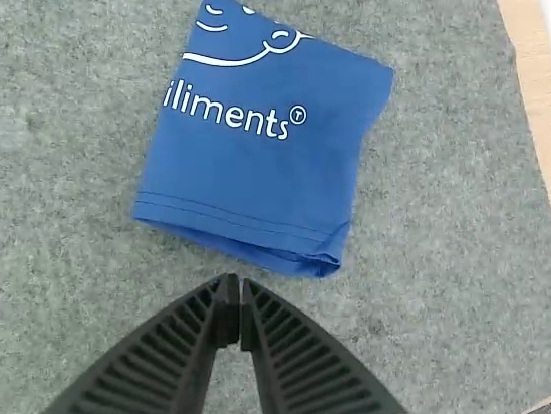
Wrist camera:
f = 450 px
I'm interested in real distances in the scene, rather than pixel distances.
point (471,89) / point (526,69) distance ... 66 mm
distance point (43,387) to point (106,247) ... 86 mm
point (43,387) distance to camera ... 258 mm
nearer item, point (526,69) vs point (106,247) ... point (106,247)
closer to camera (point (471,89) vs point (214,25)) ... point (214,25)
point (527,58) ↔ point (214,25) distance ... 279 mm
